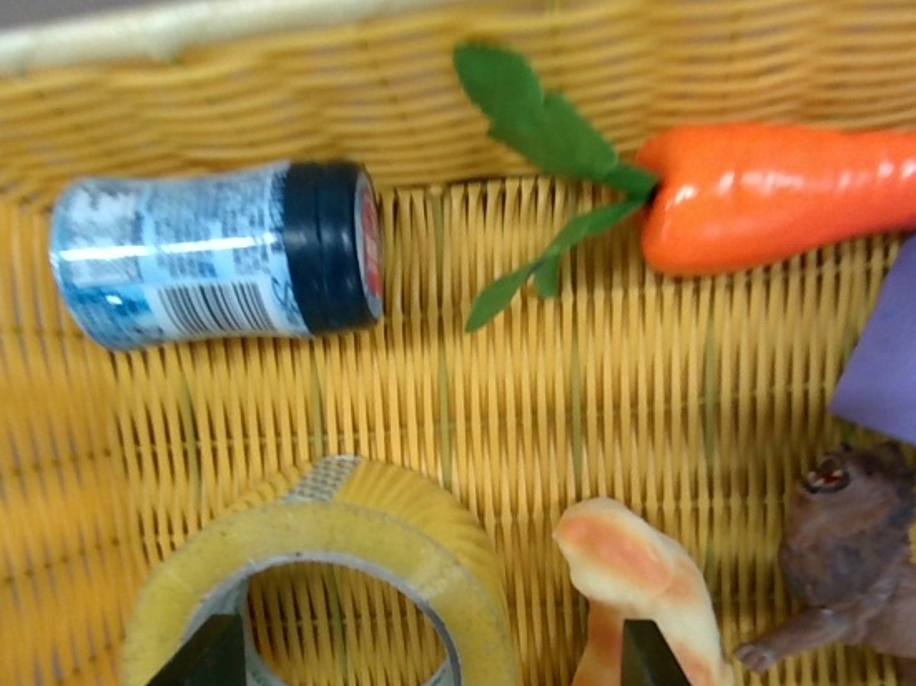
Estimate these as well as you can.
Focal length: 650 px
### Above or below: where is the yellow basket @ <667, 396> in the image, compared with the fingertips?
Above

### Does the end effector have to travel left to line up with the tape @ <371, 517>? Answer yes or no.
Yes

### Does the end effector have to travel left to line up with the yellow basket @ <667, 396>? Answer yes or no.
No

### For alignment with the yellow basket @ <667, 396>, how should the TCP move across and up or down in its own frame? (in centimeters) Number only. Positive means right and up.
7.4, 5.5

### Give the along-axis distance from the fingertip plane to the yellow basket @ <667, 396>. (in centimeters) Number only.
5.7

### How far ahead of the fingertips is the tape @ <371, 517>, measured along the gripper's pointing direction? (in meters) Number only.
0.012

